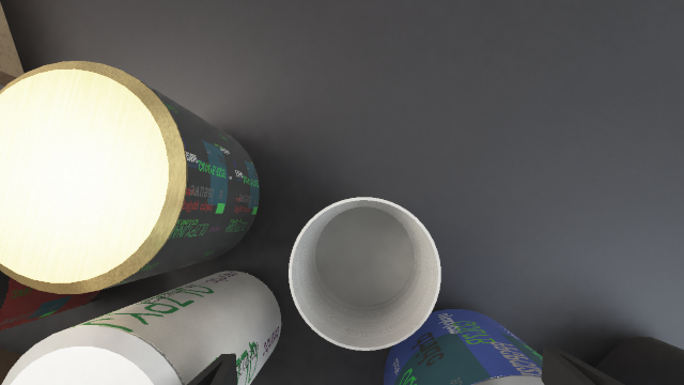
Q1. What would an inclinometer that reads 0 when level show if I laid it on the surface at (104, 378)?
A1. 0°

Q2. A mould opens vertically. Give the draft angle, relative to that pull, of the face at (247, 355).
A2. 0°

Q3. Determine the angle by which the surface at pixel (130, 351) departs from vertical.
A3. 45°

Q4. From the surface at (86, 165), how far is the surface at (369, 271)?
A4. 145 mm

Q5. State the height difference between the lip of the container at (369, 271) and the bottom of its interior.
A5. 77 mm

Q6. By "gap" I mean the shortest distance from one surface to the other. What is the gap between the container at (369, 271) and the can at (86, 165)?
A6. 34 mm

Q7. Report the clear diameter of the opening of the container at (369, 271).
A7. 52 mm

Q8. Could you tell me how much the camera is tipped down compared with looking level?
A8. 86°

